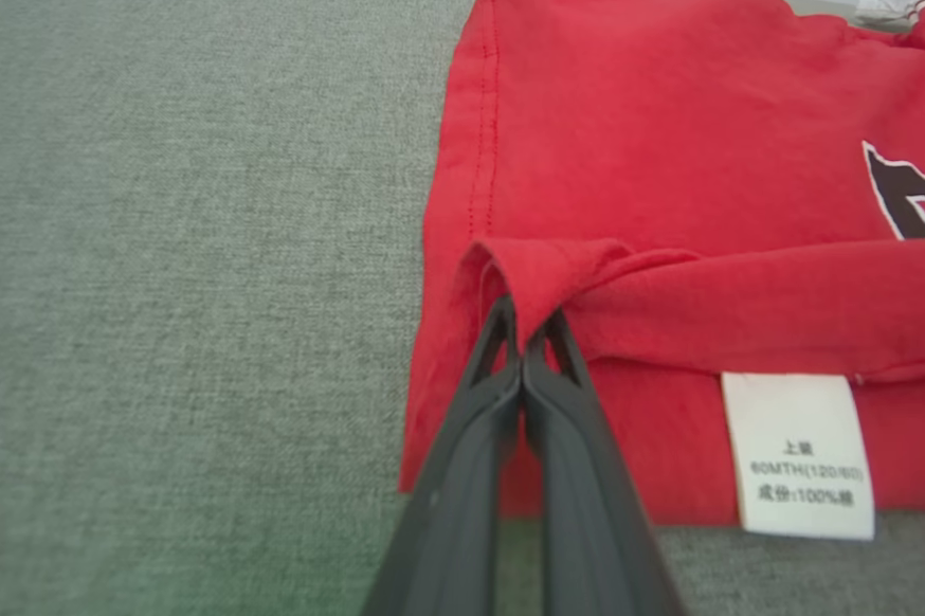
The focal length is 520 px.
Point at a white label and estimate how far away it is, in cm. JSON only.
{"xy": [804, 485], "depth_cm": 9.3}
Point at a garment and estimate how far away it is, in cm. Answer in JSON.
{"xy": [791, 194], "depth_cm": 14.9}
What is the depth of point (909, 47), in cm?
23.6
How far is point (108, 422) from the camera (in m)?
0.097
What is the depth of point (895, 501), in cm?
10.2
